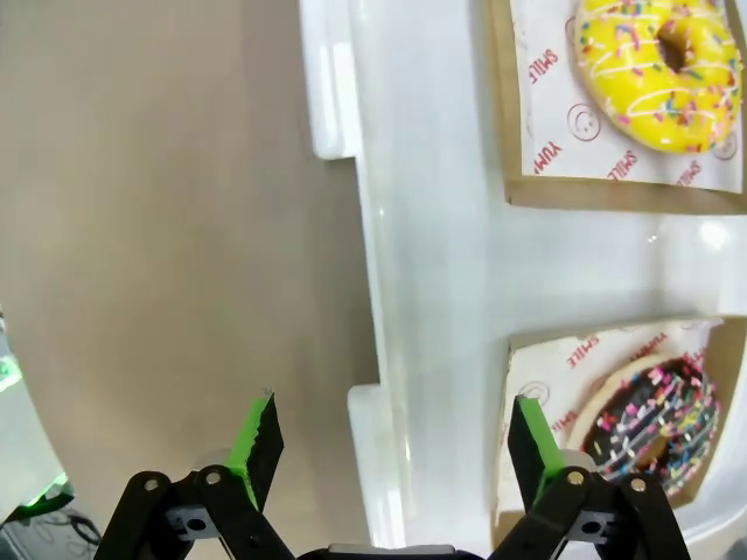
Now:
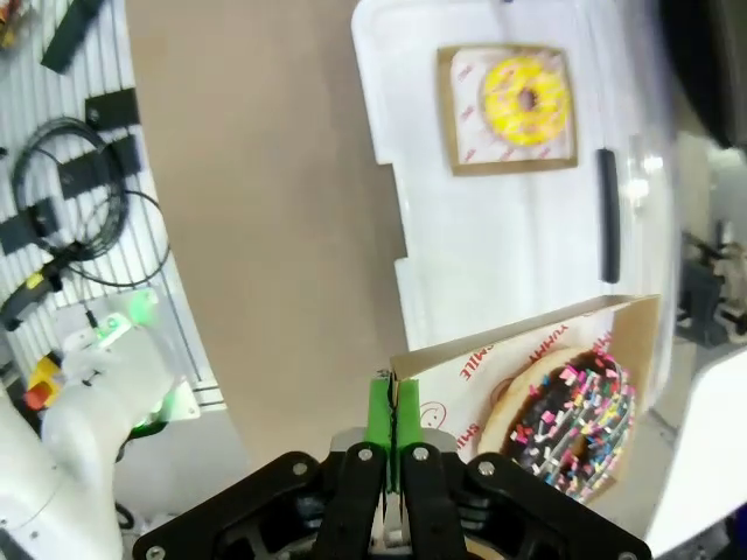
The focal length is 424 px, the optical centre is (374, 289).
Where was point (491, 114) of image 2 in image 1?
[605, 67]
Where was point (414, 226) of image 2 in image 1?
[406, 316]
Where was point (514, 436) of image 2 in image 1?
moved
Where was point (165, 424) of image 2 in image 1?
[74, 500]
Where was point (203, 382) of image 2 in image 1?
hidden
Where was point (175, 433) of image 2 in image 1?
hidden
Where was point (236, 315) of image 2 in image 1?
[87, 424]
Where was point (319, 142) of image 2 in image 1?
[208, 115]
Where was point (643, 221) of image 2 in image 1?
out of view
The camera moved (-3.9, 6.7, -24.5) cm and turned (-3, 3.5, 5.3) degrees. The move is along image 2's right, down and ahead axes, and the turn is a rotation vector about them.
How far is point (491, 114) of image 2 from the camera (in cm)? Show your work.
Match in image 1: (605, 67)
Lens distortion: too large to triangulate
Depth by eye ~ 38.4 cm
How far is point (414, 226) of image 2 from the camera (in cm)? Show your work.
Match in image 1: (406, 316)
Lens distortion: small
Without the rotation = (406, 316) rotated by (3, -3.5, -5.3) degrees = (381, 292)
Parallax in y = 292 - 226 = 66 px
Pixels from centre = 292 - 289 = 3 px
Depth = (focal length * move down - pixels from centre * move ahead) / parallax = (424 * 6.7 - 3 * (-24.5)) / 66 = (2840.8 - (-73.5)) / 66 = 2914.3 / 66 = 44.2 cm
